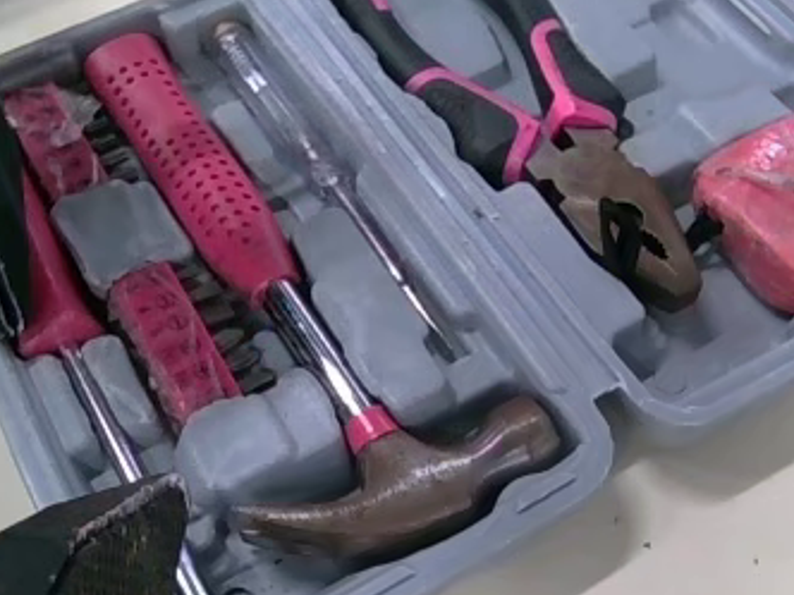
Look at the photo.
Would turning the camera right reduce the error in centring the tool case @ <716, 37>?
yes
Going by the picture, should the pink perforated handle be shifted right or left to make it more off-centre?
left
